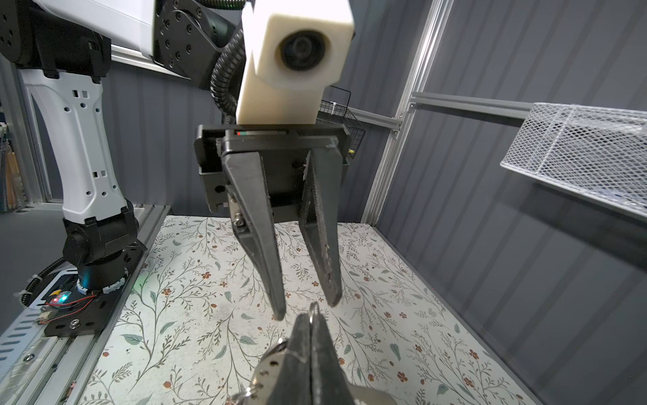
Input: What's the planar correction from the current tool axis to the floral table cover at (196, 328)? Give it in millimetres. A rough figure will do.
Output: left: 197, down: 282
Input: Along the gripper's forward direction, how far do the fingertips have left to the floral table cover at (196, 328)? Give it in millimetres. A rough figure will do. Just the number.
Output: 198
